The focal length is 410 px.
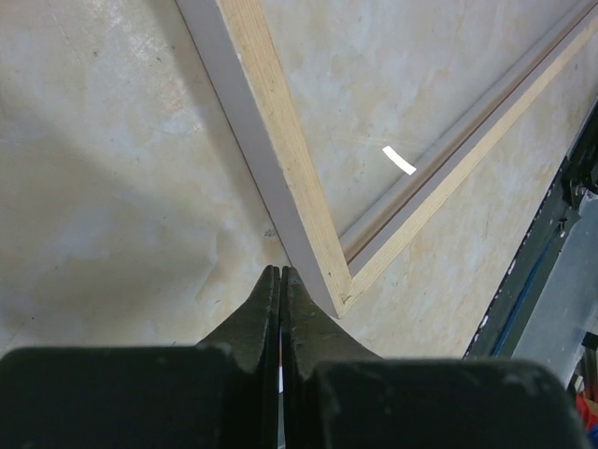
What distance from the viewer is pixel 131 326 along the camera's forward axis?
0.464 feet

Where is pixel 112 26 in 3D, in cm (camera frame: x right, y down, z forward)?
(-5.4, -5.7, 11.4)

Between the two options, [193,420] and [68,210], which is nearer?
[193,420]

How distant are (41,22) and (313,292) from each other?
0.145 meters

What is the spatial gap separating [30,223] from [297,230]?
9.4cm

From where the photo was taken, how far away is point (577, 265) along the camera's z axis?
601 mm

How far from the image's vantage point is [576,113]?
43.6 centimetres

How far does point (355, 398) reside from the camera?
31 mm

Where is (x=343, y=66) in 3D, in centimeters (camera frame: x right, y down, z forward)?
(2.0, -7.1, 18.2)

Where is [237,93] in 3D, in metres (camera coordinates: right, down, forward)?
(-0.020, -0.044, 0.133)

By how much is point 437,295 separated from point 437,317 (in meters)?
0.024

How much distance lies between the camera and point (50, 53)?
10.5 cm

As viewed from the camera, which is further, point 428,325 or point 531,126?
point 531,126

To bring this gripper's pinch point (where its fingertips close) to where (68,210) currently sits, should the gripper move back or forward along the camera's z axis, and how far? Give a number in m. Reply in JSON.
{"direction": "back", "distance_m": 0.032}

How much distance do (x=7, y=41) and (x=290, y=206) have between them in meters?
0.100

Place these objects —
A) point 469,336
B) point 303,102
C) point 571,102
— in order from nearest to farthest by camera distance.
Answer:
point 303,102
point 469,336
point 571,102

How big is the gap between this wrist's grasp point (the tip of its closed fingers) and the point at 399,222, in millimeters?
95

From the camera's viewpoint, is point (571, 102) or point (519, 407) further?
point (571, 102)

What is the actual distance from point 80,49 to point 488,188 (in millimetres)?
305

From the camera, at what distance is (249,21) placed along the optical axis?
0.396ft

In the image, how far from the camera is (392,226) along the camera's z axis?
0.218m

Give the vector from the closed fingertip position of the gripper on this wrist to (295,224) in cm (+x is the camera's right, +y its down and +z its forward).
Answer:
(0.5, -1.9, 1.5)

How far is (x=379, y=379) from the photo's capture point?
0.105ft

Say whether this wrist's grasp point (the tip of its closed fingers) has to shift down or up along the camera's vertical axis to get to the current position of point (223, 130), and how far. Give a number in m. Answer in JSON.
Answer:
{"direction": "up", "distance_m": 0.054}

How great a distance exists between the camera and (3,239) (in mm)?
107

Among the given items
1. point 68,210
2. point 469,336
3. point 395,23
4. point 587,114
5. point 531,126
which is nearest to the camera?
point 68,210

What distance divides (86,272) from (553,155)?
44.9 centimetres
